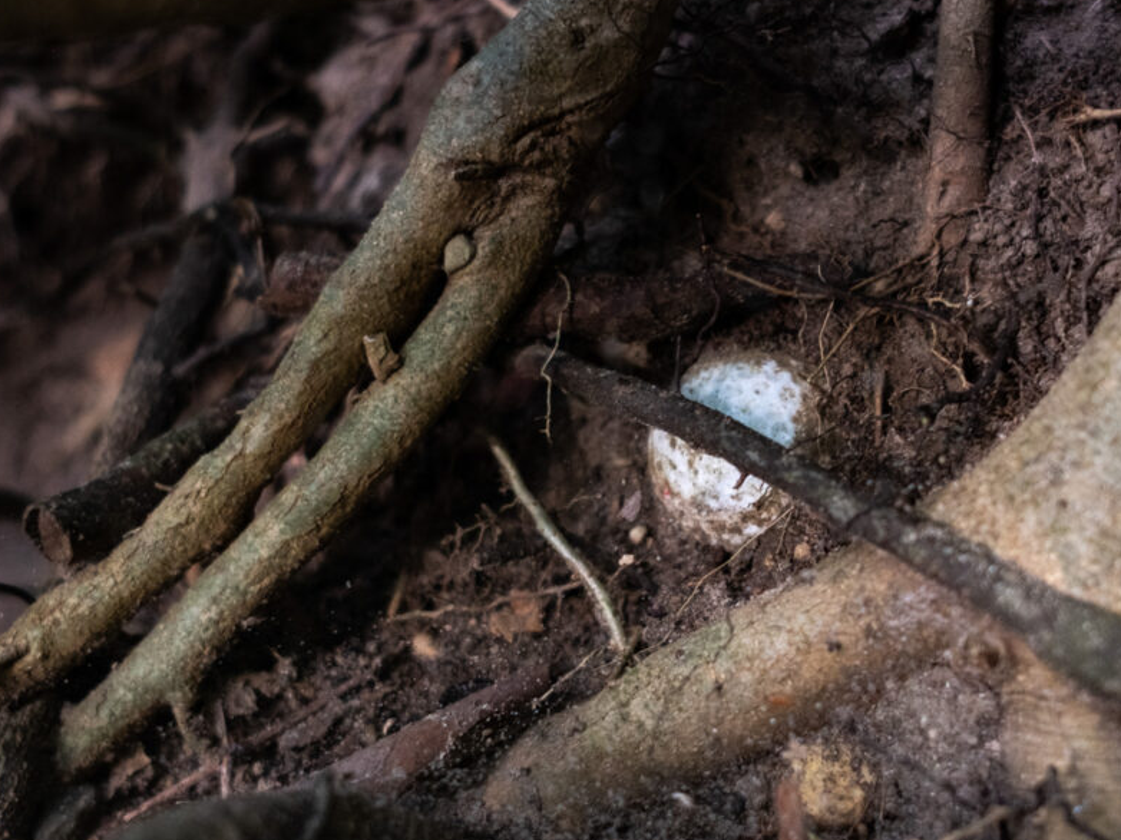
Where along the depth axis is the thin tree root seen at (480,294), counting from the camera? around 26.7 centimeters
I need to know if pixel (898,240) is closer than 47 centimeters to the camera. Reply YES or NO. YES
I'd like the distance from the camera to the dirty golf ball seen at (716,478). around 26.2 centimeters
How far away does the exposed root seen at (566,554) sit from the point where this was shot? around 26.9 centimeters
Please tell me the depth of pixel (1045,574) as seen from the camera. around 19.9 centimeters
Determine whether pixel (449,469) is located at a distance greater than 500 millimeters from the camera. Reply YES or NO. NO
